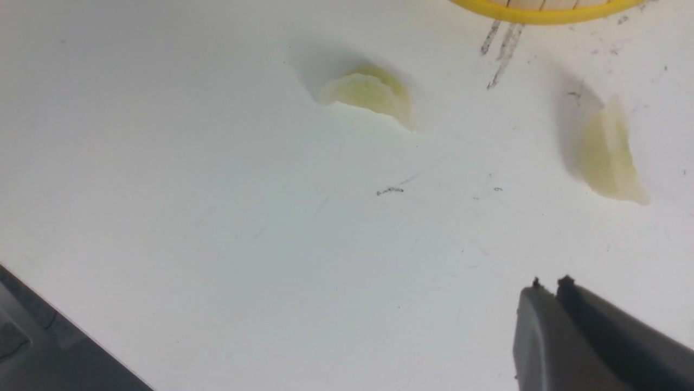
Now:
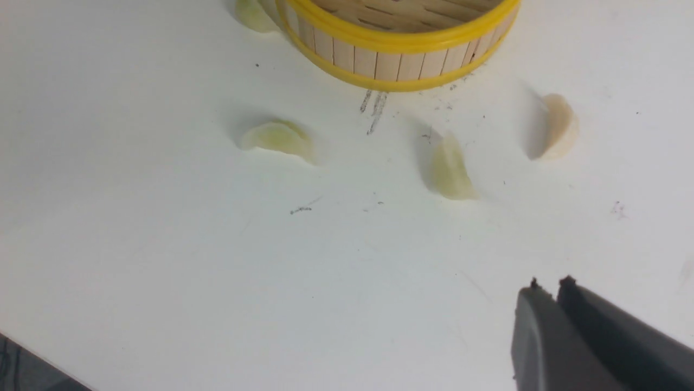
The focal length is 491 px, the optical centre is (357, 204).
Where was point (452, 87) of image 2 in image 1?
[621, 19]
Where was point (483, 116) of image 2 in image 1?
[666, 67]
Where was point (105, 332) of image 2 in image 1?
[157, 322]
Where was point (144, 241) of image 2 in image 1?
[199, 217]
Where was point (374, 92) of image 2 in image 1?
[503, 24]
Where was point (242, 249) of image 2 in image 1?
[314, 237]
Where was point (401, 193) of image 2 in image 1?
[529, 177]
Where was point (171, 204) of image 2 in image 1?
[231, 172]
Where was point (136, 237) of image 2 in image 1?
[191, 210]
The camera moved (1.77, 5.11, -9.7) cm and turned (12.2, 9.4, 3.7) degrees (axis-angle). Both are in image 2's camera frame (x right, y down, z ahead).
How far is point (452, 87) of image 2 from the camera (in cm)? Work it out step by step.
Same point in image 1: (621, 19)
Lens distortion: small
With the camera's turn undone = (621, 19) rotated by (-12.2, -9.4, -3.7) degrees = (506, 127)
Parallax in x = 506 - 452 = 54 px
Pixels from centre = 506 - 357 = 149 px
Depth = (focal length * move right - pixels from centre * move ahead) / parallax = (491 * 1.77 - 149 * (-9.7)) / 54 = (869.07 - (-1445.3)) / 54 = 2314.37 / 54 = 42.9 cm
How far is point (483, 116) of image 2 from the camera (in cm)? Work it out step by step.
Same point in image 1: (666, 67)
Lens distortion: small
With the camera's turn undone = (666, 67) rotated by (-12.2, -9.4, -3.7) degrees = (549, 167)
Parallax in x = 549 - 483 = 66 px
Pixels from centre = 549 - 357 = 192 px
Depth = (focal length * move right - pixels from centre * move ahead) / parallax = (491 * 1.77 - 192 * (-9.7)) / 66 = (869.07 - (-1862.4)) / 66 = 2731.47 / 66 = 41.4 cm
